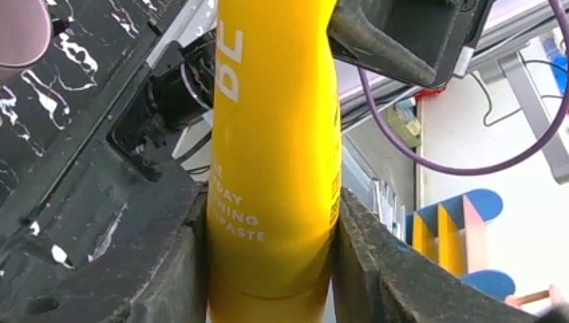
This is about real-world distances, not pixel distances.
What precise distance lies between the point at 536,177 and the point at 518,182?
86mm

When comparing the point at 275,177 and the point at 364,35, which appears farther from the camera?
the point at 364,35

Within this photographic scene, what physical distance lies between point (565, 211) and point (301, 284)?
286.0 cm

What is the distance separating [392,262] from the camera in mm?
90

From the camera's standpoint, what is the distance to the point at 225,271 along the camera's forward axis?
0.118 meters

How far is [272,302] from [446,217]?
2.976m

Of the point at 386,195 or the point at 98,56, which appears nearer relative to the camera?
the point at 98,56

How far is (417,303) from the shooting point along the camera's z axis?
71 millimetres

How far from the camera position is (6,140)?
1.562 feet

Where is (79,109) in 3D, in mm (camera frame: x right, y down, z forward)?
(-198, -51, 555)

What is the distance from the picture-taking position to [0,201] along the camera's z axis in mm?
455

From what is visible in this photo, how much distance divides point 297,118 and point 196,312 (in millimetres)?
46

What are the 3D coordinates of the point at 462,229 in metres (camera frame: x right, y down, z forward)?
(0.874, 0.331, 2.874)

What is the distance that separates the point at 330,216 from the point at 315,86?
0.033 m

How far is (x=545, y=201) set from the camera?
2766 mm

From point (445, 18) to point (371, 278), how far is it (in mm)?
98

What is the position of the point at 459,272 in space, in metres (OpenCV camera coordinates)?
(0.804, 0.505, 2.696)

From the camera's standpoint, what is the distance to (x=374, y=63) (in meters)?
0.153

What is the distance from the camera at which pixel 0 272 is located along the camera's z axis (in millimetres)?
437

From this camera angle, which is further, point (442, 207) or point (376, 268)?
point (442, 207)

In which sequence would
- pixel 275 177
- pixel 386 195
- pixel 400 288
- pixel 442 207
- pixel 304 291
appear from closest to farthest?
pixel 400 288 → pixel 275 177 → pixel 304 291 → pixel 386 195 → pixel 442 207

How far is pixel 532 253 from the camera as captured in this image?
2603 mm

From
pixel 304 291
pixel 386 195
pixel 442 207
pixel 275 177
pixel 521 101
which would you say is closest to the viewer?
pixel 275 177
